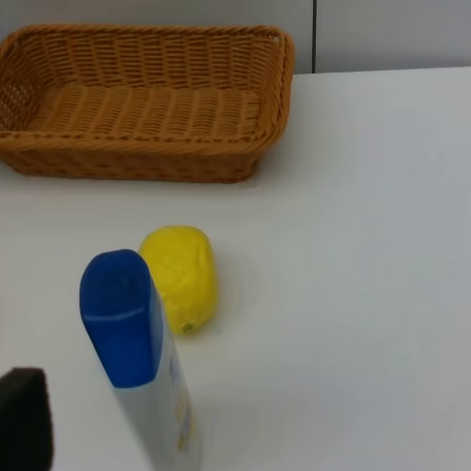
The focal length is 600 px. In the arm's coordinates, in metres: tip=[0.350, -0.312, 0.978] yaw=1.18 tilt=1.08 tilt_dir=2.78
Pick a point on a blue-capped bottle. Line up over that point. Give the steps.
Blue-capped bottle: pixel (120, 303)
Going straight down, the gripper lands: below the image
Gap right in the image ≈ -0.066 m
Gap up in the image ≈ 0.085 m
Image right, in the arm's axes = (cos(yaw), sin(yaw)) = (cos(1.18), sin(1.18)) = (0.381, 0.925)
Image up, in the arm's axes = (-sin(yaw), cos(yaw)) = (-0.925, 0.381)
Move = gap right × image right + gap up × image up = -0.066 × (0.381, 0.925) + 0.085 × (-0.925, 0.381) = (-0.104, -0.029) m
Target = tip + move = (0.350, -0.312) + (-0.104, -0.029) = (0.246, -0.341) m
Length of the move = √((-0.104)² + (-0.029)²) = 0.108 m
Lined up before the move (within 0.02 m)? 0.108 ≥ 0.02, so no
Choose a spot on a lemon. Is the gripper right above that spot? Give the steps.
Lemon: pixel (177, 253)
Going straight down, the gripper lands: below the image
Gap right in the image ≈ -0.072 m
Gap up in the image ≈ 0.212 m
Image right, in the arm's axes = (cos(yaw), sin(yaw)) = (cos(1.18), sin(1.18)) = (0.381, 0.925)
Image up, in the arm's axes = (-sin(yaw), cos(yaw)) = (-0.925, 0.381)
Move = gap right × image right + gap up × image up = -0.072 × (0.381, 0.925) + 0.212 × (-0.925, 0.381) = (-0.224, 0.014) m
Target = tip + move = (0.350, -0.312) + (-0.224, 0.014) = (0.126, -0.298) m
Length of the move = √((-0.224)² + 0.014²) = 0.224 m
Lined up (within 0.02 m)? 0.224 ≥ 0.02, so no
